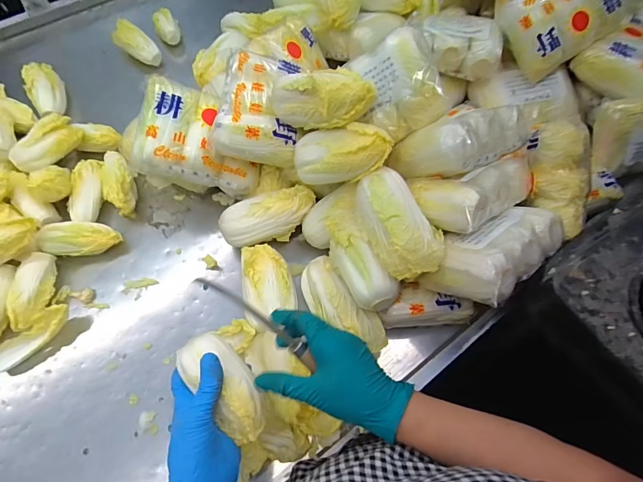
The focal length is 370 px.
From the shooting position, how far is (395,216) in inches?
17.33

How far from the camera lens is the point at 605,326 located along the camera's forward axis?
0.399m

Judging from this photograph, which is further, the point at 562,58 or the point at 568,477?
the point at 562,58

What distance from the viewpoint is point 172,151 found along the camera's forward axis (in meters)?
0.533

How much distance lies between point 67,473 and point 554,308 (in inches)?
24.84

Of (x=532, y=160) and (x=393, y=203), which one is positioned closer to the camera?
(x=393, y=203)

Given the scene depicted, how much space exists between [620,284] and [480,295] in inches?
6.40

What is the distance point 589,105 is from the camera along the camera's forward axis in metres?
0.684

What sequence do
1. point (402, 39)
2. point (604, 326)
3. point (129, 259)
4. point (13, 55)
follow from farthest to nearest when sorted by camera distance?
point (13, 55), point (129, 259), point (402, 39), point (604, 326)

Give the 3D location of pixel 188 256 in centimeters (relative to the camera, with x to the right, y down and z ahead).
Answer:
(-21.6, 2.4, 60.6)

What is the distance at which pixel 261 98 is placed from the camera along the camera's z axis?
534 millimetres

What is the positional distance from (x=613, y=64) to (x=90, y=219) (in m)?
0.890

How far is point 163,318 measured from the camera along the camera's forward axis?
1.840ft

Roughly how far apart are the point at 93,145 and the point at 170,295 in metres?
0.321

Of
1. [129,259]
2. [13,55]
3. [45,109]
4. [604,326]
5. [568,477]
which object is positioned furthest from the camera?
[13,55]

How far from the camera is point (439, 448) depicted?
33.2 cm

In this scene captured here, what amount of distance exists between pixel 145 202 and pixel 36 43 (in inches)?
21.88

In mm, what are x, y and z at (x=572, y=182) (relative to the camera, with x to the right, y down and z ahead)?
(332, -78, 488)

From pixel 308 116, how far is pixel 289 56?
0.767 feet

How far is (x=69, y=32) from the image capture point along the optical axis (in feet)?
2.873

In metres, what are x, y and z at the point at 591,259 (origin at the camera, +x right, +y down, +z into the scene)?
(0.319, 0.021, 0.436)

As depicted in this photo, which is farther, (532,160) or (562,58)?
(562,58)

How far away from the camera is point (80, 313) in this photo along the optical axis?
56.7cm
